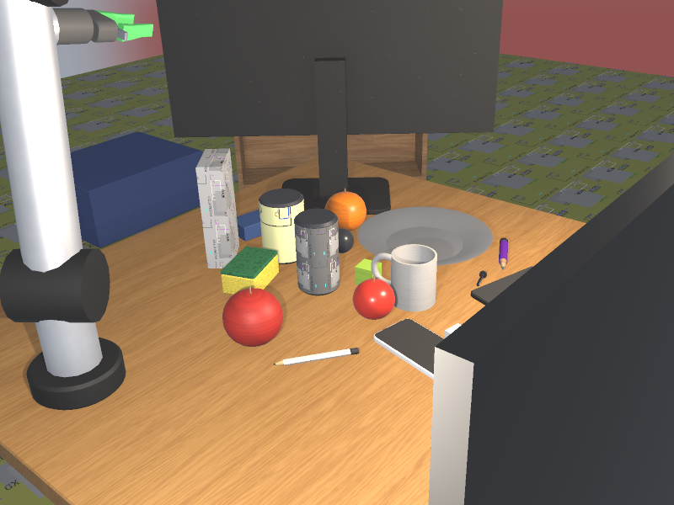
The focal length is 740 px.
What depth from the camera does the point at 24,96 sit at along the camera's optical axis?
0.796 m

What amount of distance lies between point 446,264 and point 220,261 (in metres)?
0.371

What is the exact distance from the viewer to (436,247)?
1.271 metres

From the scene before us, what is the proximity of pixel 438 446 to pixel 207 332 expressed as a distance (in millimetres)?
747

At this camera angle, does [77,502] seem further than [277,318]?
No

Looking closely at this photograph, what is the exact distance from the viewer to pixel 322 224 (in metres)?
1.091

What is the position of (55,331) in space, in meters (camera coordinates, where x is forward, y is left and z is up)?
(0.888, 0.338, -0.095)

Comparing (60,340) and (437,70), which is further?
(437,70)

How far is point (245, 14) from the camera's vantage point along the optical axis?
1320mm

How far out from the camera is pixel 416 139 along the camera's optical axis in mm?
2610

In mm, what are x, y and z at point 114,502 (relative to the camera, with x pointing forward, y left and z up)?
(779, 235, -264)

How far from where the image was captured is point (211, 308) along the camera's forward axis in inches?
44.14

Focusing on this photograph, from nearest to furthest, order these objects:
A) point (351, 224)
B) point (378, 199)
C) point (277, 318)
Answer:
point (277, 318), point (351, 224), point (378, 199)

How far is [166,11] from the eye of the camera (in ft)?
4.337

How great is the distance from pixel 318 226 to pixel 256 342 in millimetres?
200

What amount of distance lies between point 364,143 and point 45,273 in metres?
1.878

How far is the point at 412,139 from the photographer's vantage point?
263.8cm

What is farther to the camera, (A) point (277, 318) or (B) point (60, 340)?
(A) point (277, 318)

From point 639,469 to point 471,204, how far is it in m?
0.817

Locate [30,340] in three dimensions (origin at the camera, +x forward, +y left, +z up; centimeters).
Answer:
(105.7, 43.8, -12.6)

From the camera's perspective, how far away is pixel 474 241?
127.2cm

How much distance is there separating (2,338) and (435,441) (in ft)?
2.906

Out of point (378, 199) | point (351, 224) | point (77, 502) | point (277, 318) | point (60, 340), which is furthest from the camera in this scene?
point (378, 199)
